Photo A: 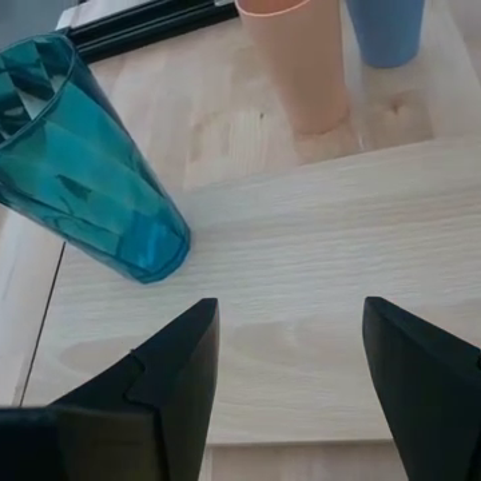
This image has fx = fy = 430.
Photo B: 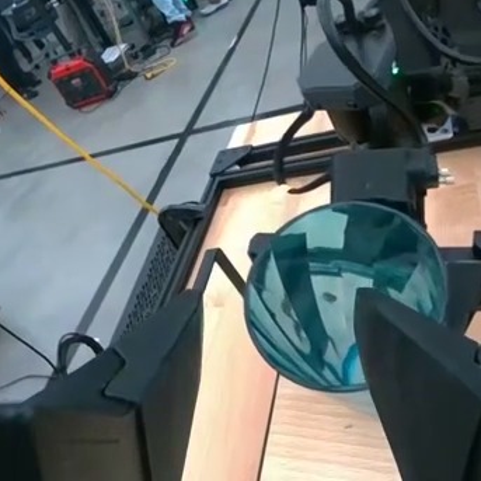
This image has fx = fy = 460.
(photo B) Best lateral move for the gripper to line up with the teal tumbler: right.
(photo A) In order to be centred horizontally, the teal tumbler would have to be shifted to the right.
